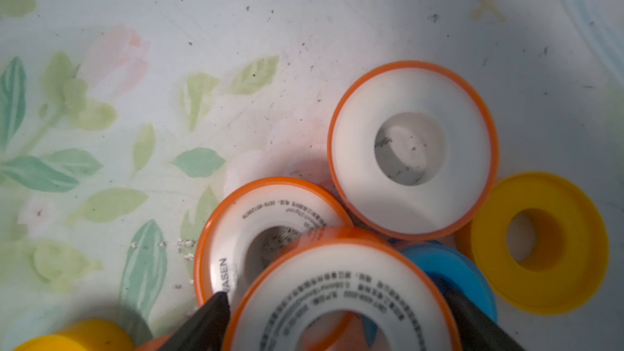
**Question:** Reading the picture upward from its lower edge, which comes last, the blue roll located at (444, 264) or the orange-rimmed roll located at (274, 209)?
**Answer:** the orange-rimmed roll

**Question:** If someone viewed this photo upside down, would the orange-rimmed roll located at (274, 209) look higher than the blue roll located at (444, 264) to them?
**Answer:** no

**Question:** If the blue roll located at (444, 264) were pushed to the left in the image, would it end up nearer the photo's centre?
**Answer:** yes

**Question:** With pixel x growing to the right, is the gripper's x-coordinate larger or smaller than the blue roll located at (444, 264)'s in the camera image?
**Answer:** smaller

